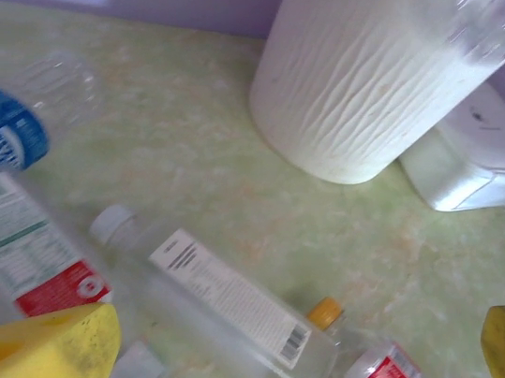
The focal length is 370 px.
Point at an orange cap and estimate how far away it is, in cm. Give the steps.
Pixel: (324, 314)
Endpoints: (316, 304), (333, 321)
Apparent size = √((333 - 316)² + (321 - 304)²) = 24 px
Real size ≈ 1.9 cm
Depth = focal length × real size / apparent size = 370 × 1.9 / 24 = 29.3 cm
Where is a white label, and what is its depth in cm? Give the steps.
Pixel: (195, 268)
Endpoints: (164, 243), (301, 351)
Apparent size = √((301 - 164)² + (351 - 243)²) = 174 px
Real size ≈ 12.4 cm
Depth = focal length × real size / apparent size = 370 × 12.4 / 174 = 26.4 cm
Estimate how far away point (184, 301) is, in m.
0.253
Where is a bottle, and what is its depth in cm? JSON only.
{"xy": [376, 375], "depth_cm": 27.6}
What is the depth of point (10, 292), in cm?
20.4
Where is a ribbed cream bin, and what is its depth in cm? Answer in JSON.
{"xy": [353, 82], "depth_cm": 35.5}
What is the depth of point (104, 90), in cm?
39.5
